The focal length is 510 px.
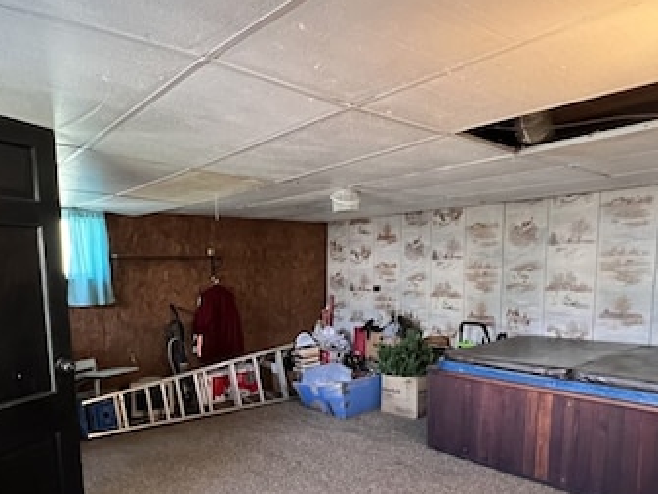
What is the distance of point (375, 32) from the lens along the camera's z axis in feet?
4.76

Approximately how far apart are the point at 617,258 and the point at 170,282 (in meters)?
4.06

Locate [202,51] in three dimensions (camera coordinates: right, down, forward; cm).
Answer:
(-36, -53, 150)

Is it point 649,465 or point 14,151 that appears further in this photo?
point 649,465

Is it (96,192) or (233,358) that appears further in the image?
(233,358)

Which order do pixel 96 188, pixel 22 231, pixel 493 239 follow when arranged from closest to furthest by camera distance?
pixel 22 231, pixel 96 188, pixel 493 239

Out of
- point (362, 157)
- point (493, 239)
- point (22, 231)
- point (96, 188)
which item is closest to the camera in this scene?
point (22, 231)

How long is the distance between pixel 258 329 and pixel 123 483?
2.96 meters

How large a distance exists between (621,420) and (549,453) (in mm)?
483

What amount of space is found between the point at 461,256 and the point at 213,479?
3.32 meters

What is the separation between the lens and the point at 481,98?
200 cm

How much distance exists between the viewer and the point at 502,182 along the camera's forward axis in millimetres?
3885

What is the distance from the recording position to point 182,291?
5.35 metres

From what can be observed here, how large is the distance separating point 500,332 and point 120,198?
3.64m

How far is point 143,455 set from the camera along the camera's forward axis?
3625mm

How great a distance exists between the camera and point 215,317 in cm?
538

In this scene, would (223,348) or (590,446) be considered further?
(223,348)

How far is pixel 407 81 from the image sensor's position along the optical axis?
180cm

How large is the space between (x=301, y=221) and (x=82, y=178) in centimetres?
347

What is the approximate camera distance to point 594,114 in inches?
107

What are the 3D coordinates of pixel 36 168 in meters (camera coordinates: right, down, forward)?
(-1.19, -0.31, 2.01)

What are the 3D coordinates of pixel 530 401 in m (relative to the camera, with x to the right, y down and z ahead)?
(1.32, 1.05, 3.47)

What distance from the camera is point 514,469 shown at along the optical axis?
3470 millimetres
